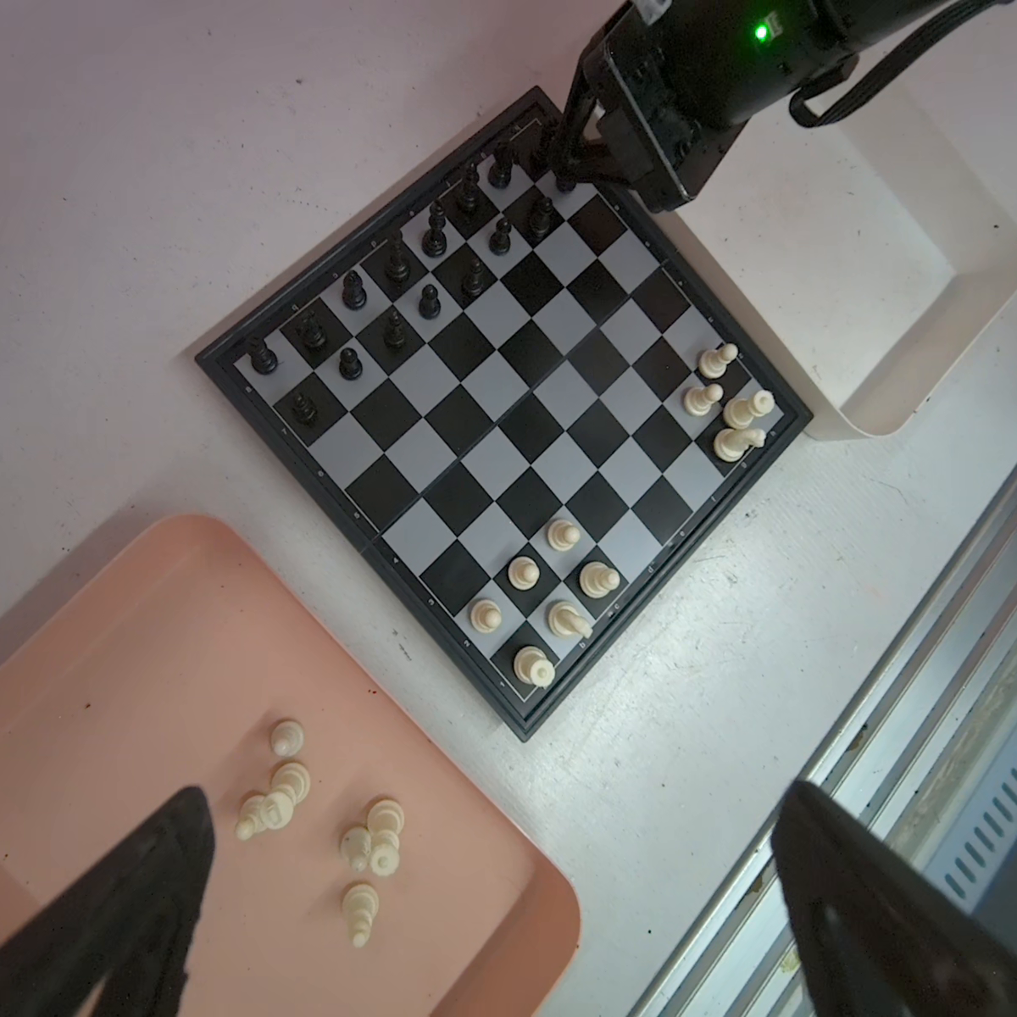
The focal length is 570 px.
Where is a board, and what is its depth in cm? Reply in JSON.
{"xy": [521, 421], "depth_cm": 31.2}
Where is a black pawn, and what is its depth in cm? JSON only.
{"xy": [436, 241], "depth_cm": 31.2}
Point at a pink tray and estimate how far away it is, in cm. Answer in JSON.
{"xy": [137, 701], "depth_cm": 28.1}
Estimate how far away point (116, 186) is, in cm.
31.3
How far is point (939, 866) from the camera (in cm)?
34.1
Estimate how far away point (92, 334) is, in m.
0.302
